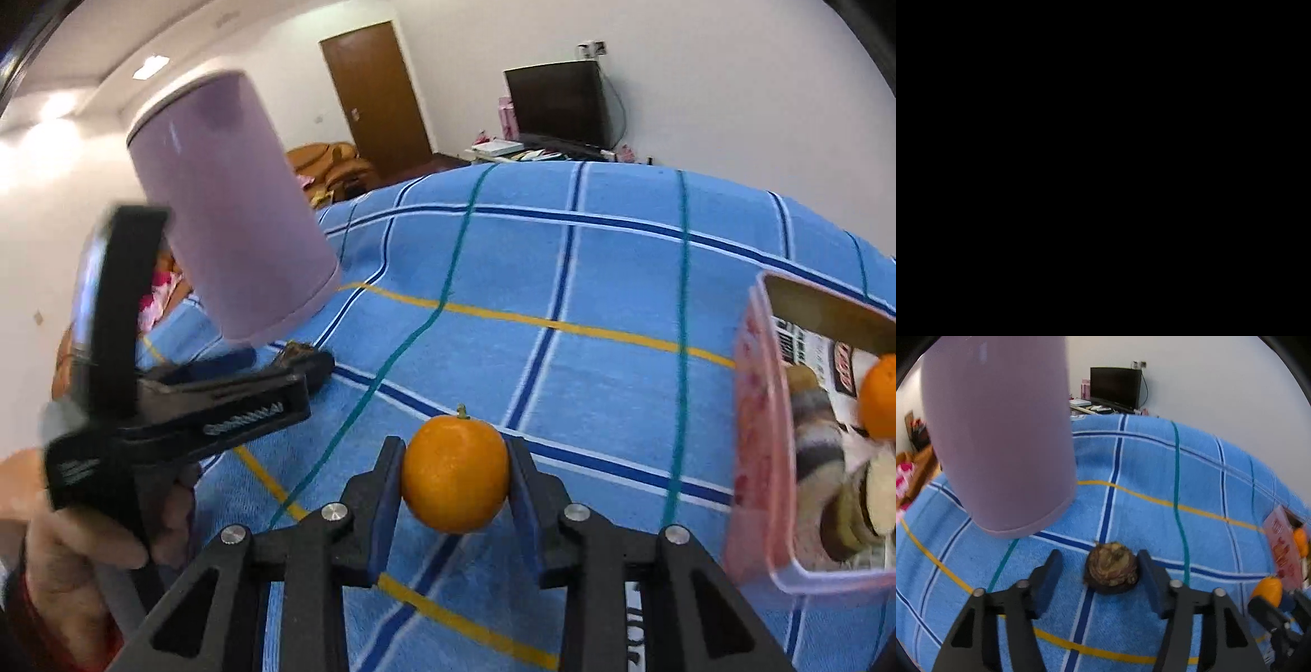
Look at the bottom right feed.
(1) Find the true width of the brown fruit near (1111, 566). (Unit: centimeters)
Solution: 3.8 cm.
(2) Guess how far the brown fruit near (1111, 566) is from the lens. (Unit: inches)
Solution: 4.0 in.
